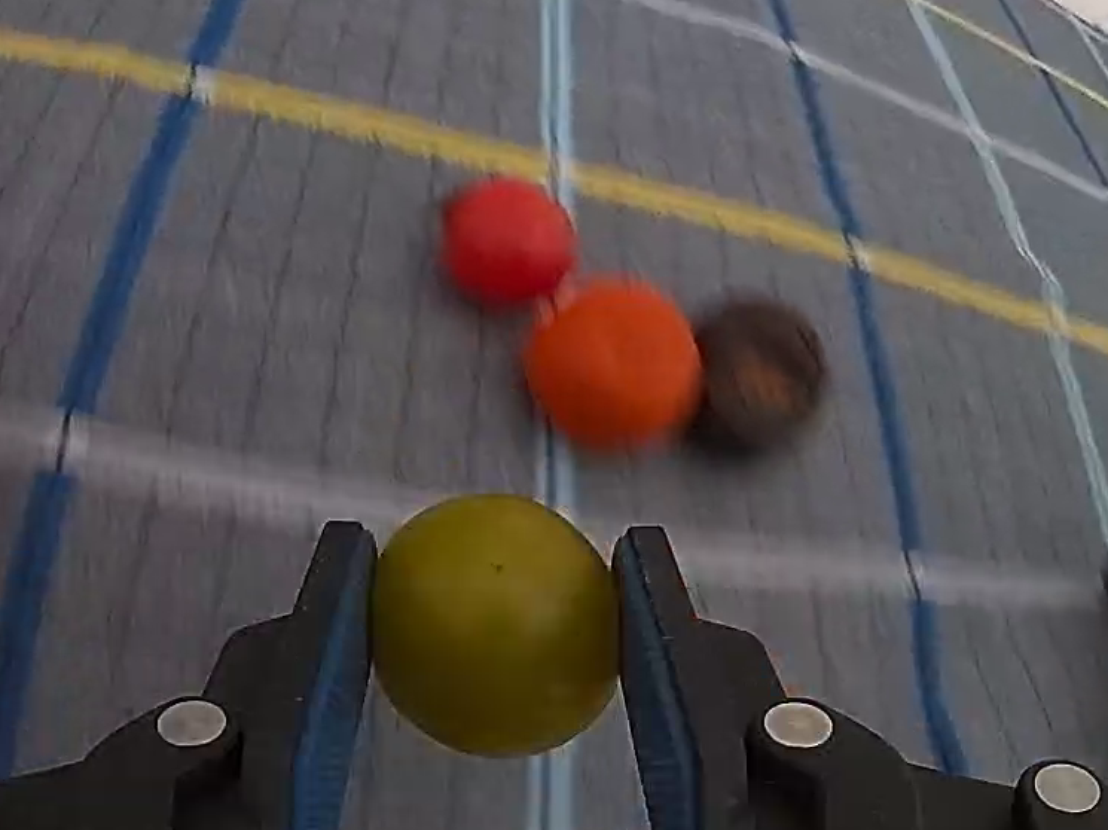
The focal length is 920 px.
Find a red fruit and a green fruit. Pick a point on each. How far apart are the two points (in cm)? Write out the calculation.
Red fruit: at (504, 226), depth ≈ 21.1 cm
Green fruit: at (488, 595), depth ≈ 10.2 cm
Gap in the image plane ≈ 5.2 cm
Depth gap = 21.1 − 10.2 = 10.9 cm
Straight-line distance = √(gap in the image plane² + depth gap²) = √(5.2² + 10.9²) = 12.1 cm
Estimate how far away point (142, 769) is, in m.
0.066
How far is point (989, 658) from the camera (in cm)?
20.9
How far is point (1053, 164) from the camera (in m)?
0.387
